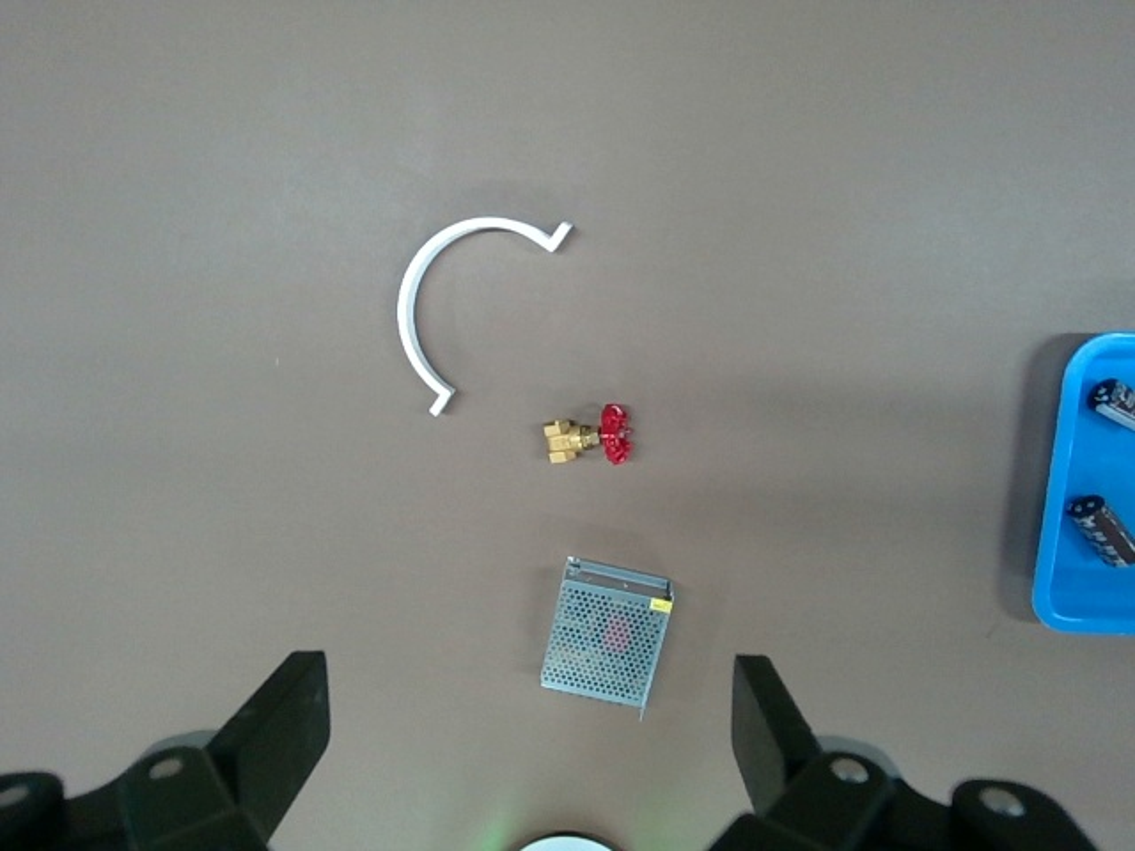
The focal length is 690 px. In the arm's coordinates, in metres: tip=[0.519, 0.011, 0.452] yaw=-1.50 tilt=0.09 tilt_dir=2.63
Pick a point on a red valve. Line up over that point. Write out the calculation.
Red valve: pixel (616, 429)
Where the gripper would land: (587, 419)
Gap right in the picture ≈ 0.025 m
Gap up in the picture ≈ -0.003 m
Picture right, in the arm's axes = (cos(yaw), sin(yaw)) = (cos(-1.50), sin(-1.50)) = (0.071, -0.997)
Picture up, in the arm's axes = (-sin(yaw), cos(yaw)) = (0.997, 0.071)
Move = gap right · picture right + gap up · picture up = 0.025 · (0.071, -0.997) + (-0.003) · (0.997, 0.071) = (-0.001, -0.025) m
Target = tip + move = (0.519, 0.011) + (-0.001, -0.025) = (0.518, -0.014) m
Length of the move = √((-0.001)² + (-0.025)²) = 0.025 m
Lined up already (within 0.02 m)? 0.025 ≥ 0.02, so no
